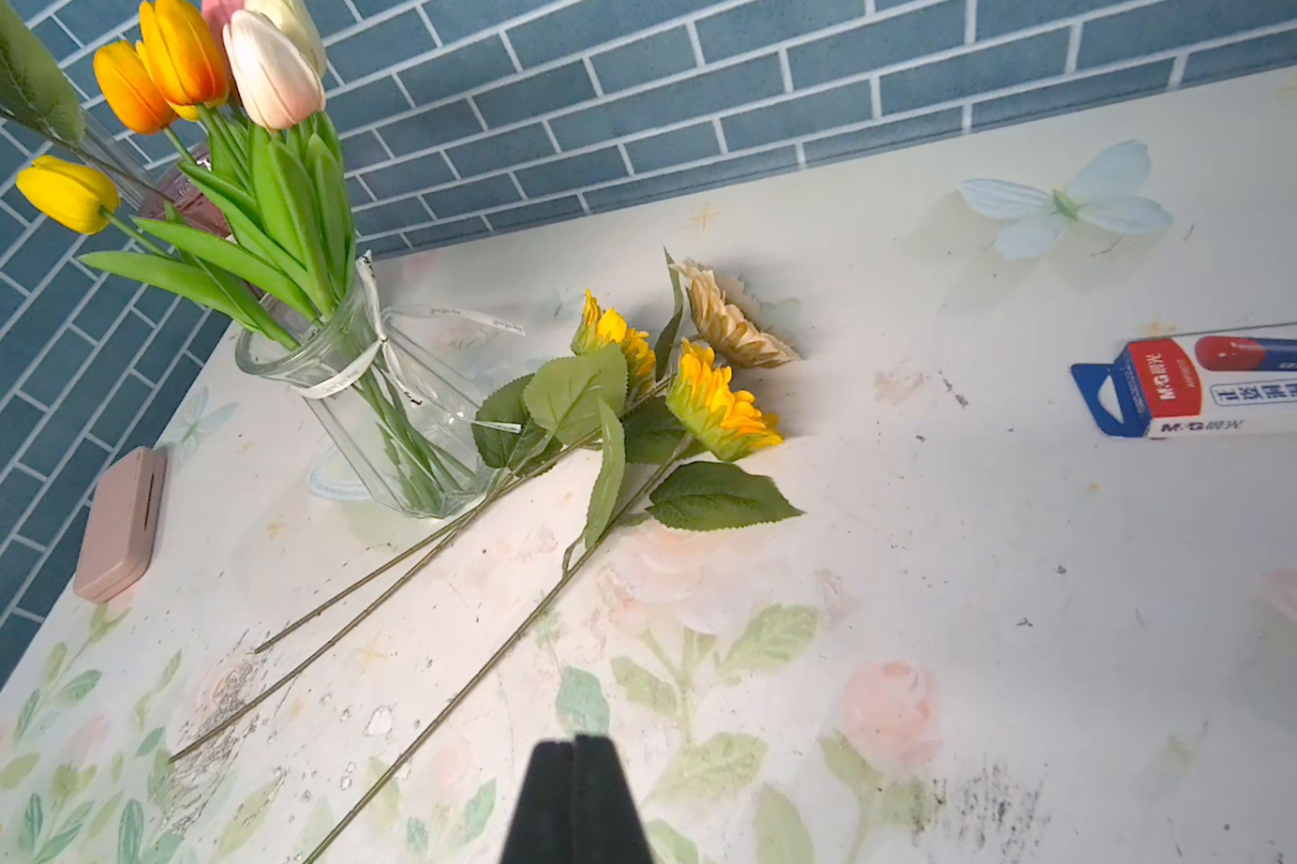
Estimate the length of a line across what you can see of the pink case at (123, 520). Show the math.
Real size ≈ 15.6 cm
Edges: (104, 601), (141, 447)
Size in pixels = √((141 - 104)² + (601 - 447)²) = 158 px
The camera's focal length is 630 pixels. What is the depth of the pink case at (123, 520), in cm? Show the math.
Distance = focal length · real size / size in pixels = 630 · 15.6 / 158 = 62.2 cm
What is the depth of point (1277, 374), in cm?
30.5
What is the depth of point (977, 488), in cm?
34.8
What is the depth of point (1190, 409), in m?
0.313
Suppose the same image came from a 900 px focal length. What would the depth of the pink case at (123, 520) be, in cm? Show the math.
Distance = focal length · real size / size in pixels = 900 · 15.6 / 158 = 88.9 cm
